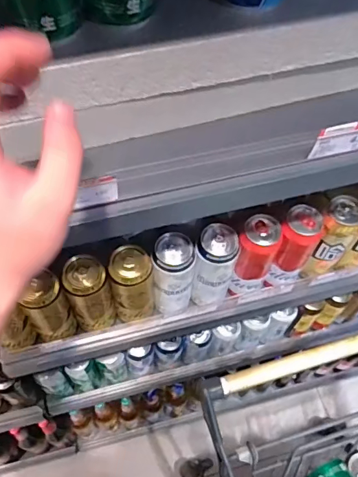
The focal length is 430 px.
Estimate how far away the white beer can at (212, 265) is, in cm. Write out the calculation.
Edges: (223, 223), (201, 307)
Actual size: about 13.6 cm
Size in pixels = sqrt((223 - 201)^2 + (307 - 223)^2) = 87 px
Distance = focal length * actual size / size in pixels = 430 * 13.6 / 87 = 67.2 cm
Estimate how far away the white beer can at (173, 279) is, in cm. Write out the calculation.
Edges: (173, 231), (173, 315)
Actual size: about 13.1 cm
Size in pixels = 315 - 231 = 84 px
Distance = focal length * actual size / size in pixels = 430 * 13.1 / 84 = 67.1 cm
